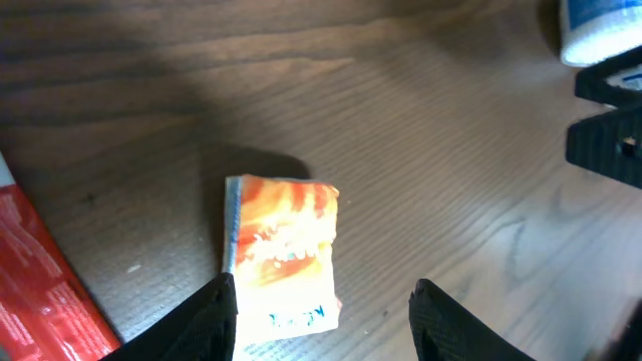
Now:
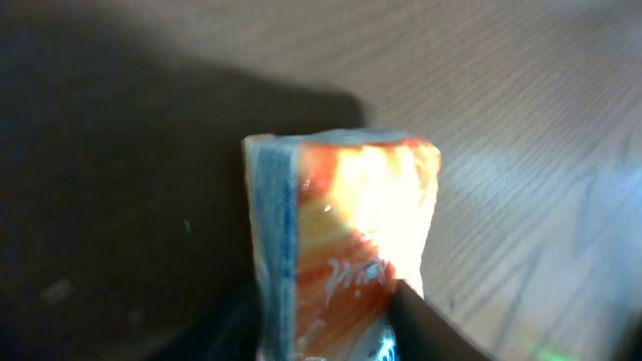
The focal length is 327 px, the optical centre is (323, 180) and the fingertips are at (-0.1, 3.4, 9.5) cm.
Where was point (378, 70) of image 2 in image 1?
[323, 150]
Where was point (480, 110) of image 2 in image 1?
[405, 174]
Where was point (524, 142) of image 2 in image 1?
[446, 196]
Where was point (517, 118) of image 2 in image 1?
[438, 179]
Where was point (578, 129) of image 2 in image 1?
[500, 187]
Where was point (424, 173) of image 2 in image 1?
[322, 200]
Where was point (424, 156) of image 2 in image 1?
[324, 191]
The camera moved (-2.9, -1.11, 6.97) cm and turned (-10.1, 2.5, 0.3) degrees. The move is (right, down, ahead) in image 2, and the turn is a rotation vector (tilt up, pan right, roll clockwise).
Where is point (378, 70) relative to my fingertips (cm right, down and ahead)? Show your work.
Same point in image 1: (323, 150)
Lens distortion: small
Corrected for the turn = (323, 150) rotated by (10.1, -2.5, -0.3) degrees = (308, 90)
Shift in x = 308 − 378 = -70 px
Pixels from centre = 308 − 323 = -15 px
Depth = (focal length × move right − pixels from centre × move ahead) / shift = (327 × (-2.9) − (-15) × 6.97) / (-70) = (-948.3 − (-104.55)) / (-70) = -843.75 / (-70) = 12.1 cm
Right of the camera = (x − centre x) × depth / focal length = (378 − 323) × 12.1 / 327 = 2.0 cm
Down from the camera = (y − centre y) × depth / focal length = (70 − 180) × 12.1 / 327 = -4.1 cm
From the fingertips = (right, down, depth) − fingertips = (2.0, -4.1, 12.1) − (-0.1, 3.4, 9.5) = (2.1, -7.5, 2.6) cm
Would closing now pinch that exact spot? no
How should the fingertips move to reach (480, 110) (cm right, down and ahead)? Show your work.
Same point in image 1: (405, 174)
Lens distortion: small
Corrected for the turn = (405, 174) rotated by (10.1, -2.5, -0.3) degrees = (391, 115)
Shift in x = 391 − 480 = -89 px
Pixels from centre = 391 − 323 = 68 px
Depth = (focal length × move right − pixels from centre × move ahead) / shift = (327 × (-2.9) − 68 × 6.97) / (-89) = (-948.3 − 473.96) / (-89) = -1422.26 / (-89) = 16.0 cm
Right of the camera = (x − centre x) × depth / focal length = (480 − 323) × 16.0 / 327 = 7.7 cm
Down from the camera = (y − centre y) × depth / focal length = (110 − 180) × 16.0 / 327 = -3.4 cm
From the fingertips = (right, down, depth) − fingertips = (7.7, -3.4, 16.0) − (-0.1, 3.4, 9.5) = (7.8, -6.8, 6.5) cm
Would closing now pinch that exact spot? no
